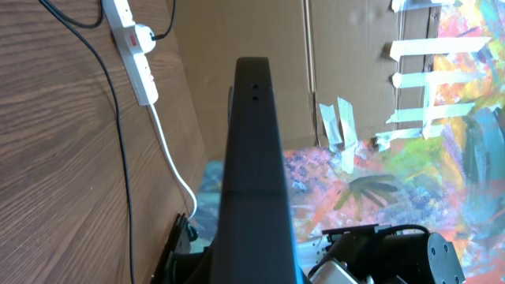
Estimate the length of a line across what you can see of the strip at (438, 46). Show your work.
True size ≈ 33.2 cm
Endpoints: (390, 51), (487, 42)
Apparent size = √((487 − 390)² + (51 − 42)²) = 97 px
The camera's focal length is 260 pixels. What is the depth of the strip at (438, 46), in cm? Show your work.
Distance = focal length × true size ÷ apparent size = 260 × 33.2 ÷ 97 = 89.0 cm
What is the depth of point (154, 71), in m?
0.632
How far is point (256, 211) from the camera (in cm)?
6.0
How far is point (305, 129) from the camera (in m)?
0.988
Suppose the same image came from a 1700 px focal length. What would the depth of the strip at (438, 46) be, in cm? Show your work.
Distance = focal length × true size ÷ apparent size = 1700 × 33.2 ÷ 97 = 581.9 cm
